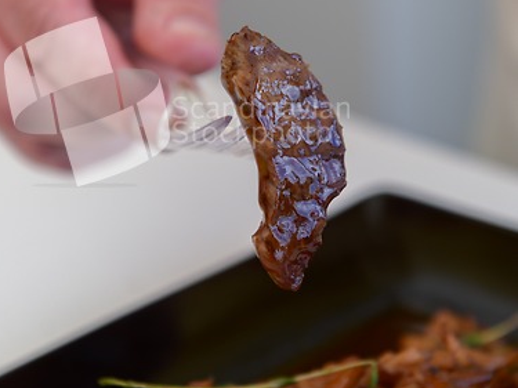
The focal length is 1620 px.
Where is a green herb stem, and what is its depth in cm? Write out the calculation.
Location: (247, 387)
Edge pixels: (101, 384), (377, 373)
Span in the image = √((377 − 101)² + (384 − 373)²) = 276 px
True span ≈ 8.0 cm
Depth = focal length × true span / span in the image = 1620 × 8.0 / 276 = 47.0 cm
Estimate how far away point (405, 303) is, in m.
0.59
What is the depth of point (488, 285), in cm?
59.4
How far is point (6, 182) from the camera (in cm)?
66.8
